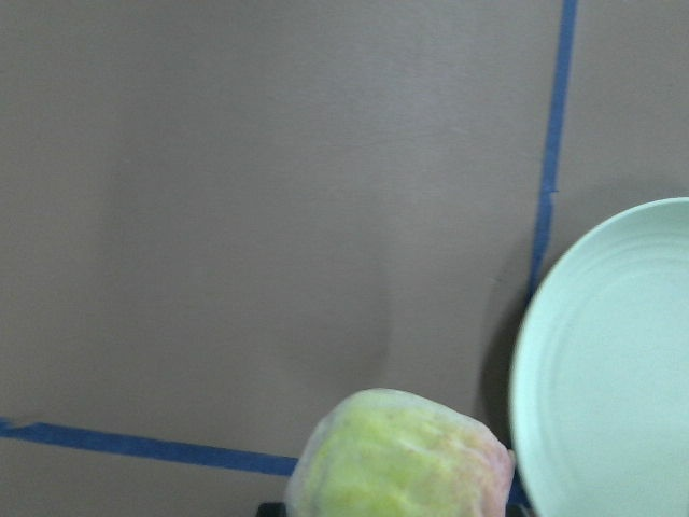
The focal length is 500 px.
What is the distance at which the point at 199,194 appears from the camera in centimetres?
28.1

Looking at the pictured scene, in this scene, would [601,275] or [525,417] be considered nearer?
[525,417]

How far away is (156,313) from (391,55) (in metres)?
0.20

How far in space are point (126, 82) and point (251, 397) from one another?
192 mm

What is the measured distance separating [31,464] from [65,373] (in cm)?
4.8

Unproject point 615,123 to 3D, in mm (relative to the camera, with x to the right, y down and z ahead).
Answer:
(172, -86, 318)

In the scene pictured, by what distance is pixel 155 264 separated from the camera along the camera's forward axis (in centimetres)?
27.4

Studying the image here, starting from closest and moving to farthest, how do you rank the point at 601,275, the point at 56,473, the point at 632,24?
the point at 56,473 → the point at 601,275 → the point at 632,24

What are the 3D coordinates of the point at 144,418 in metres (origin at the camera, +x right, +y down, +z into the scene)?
(-0.106, 0.085, 0.263)

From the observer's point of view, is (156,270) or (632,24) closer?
(156,270)

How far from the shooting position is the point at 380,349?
282mm

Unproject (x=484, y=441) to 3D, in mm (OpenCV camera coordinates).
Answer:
(46, 60, 163)

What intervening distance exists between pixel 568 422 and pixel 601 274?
8.8cm

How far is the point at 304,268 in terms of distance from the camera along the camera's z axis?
283mm

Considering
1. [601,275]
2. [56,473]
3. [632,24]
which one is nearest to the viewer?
[56,473]

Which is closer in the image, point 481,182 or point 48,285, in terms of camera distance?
point 48,285

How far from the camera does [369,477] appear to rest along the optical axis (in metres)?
0.15

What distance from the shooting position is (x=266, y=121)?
0.29 m

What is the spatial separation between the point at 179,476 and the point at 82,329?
3.68 inches

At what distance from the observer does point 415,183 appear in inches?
11.68

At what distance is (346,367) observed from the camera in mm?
279

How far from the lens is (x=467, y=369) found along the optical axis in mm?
286

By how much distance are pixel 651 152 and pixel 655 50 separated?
7.1 centimetres
